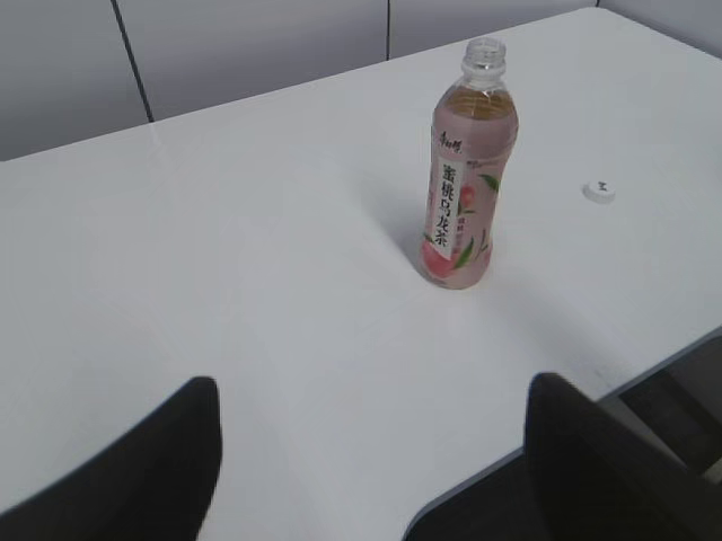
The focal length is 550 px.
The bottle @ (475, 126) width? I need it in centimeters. about 5.3cm
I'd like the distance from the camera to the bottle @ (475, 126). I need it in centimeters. about 38.1cm
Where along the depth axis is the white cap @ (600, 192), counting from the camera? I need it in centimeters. about 57.5cm
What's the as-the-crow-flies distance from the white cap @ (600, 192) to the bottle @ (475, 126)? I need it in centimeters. about 25.8cm
